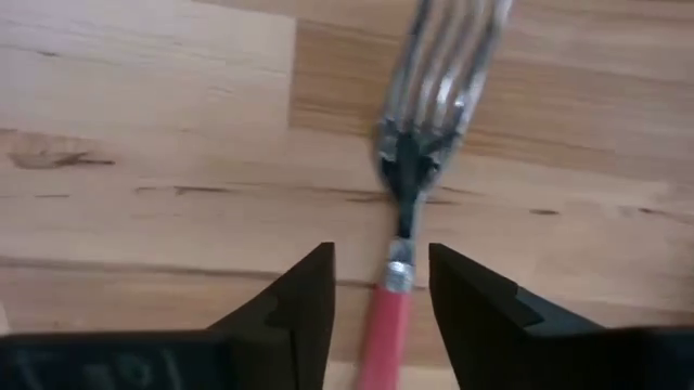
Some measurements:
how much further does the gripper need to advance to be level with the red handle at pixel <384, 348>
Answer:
1.8 centimetres
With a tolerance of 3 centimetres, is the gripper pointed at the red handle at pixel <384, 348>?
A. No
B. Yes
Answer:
A
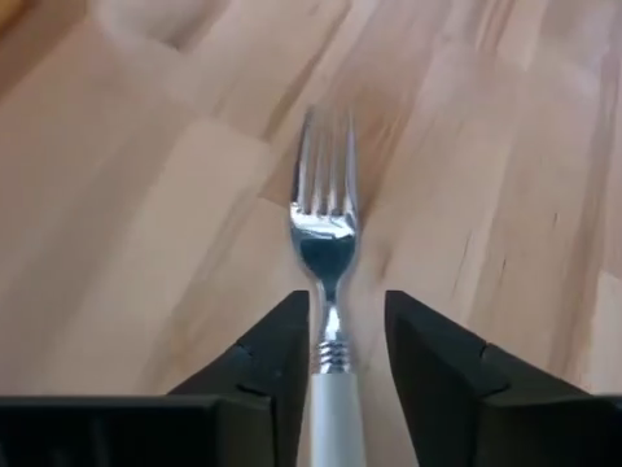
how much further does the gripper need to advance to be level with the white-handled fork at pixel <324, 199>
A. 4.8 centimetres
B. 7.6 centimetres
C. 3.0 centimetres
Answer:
A
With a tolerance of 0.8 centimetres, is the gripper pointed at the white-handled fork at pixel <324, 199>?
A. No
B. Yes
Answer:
A
